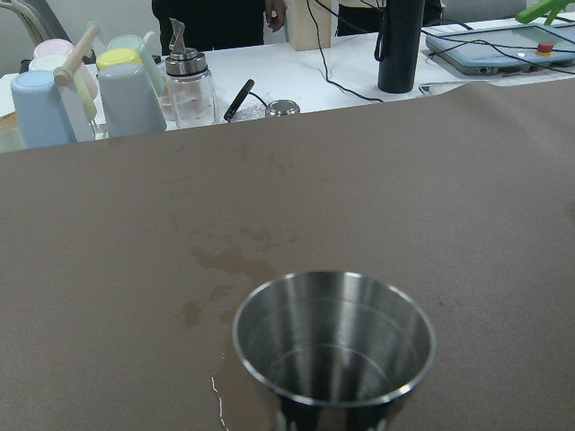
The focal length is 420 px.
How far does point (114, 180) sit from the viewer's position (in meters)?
0.42

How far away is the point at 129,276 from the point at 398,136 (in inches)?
12.25

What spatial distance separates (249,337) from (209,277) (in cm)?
12.7

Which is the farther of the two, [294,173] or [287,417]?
[294,173]

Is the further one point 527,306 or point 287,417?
point 527,306

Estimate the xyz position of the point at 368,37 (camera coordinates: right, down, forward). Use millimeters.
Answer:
(219, -491, 1135)

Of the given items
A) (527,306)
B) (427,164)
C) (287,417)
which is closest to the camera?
(287,417)

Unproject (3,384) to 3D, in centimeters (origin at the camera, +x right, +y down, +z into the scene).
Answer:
(-16.8, 9.8, 24.4)

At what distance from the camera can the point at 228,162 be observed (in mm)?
436

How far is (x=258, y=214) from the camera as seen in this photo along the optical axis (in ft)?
1.19

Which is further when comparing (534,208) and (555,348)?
(534,208)

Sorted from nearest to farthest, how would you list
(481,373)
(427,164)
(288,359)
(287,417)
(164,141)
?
(287,417) → (288,359) → (481,373) → (427,164) → (164,141)

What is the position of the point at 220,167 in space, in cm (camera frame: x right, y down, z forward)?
(-6.9, -5.2, 42.9)

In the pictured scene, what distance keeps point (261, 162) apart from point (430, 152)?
174mm

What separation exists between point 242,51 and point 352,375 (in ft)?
3.39

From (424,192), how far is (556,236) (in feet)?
0.35

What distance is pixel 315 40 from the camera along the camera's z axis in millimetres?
1050

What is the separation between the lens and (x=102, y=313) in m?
0.28

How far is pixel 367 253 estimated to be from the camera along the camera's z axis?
317 millimetres

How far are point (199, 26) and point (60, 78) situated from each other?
1009 mm

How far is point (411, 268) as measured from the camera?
302mm

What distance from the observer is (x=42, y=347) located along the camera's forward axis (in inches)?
10.39

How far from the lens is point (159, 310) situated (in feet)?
0.93
